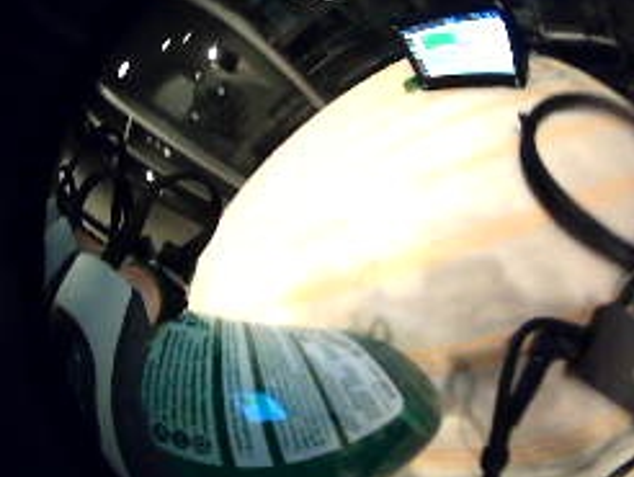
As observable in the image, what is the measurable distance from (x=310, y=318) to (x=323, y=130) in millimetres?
284

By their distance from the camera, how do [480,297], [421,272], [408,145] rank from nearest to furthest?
[480,297] < [421,272] < [408,145]

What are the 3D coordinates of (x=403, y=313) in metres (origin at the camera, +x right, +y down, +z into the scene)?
(0.052, 0.047, 0.108)

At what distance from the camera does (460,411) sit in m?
0.059

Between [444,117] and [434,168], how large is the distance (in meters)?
0.067

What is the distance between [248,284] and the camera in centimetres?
27.2

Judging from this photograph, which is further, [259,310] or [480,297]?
[259,310]

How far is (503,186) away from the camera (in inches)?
3.34

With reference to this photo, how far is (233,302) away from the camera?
11.51 inches

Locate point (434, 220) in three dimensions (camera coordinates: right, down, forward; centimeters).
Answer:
(7.8, -1.3, 11.6)

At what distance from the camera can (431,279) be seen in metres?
0.103

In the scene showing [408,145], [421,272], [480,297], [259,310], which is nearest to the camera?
[480,297]

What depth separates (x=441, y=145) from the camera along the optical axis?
0.429 ft

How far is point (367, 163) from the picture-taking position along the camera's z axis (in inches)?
7.40

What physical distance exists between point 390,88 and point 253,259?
319 mm

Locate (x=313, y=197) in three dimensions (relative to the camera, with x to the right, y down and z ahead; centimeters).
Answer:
(-0.5, -4.9, 23.4)

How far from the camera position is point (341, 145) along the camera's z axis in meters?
0.239

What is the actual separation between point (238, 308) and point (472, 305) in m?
0.286

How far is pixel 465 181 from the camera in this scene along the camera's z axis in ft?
0.351

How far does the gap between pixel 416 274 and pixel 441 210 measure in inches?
1.89

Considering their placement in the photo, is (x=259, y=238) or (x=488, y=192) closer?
(x=488, y=192)

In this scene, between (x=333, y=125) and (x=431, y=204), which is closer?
(x=431, y=204)

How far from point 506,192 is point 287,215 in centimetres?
23.7
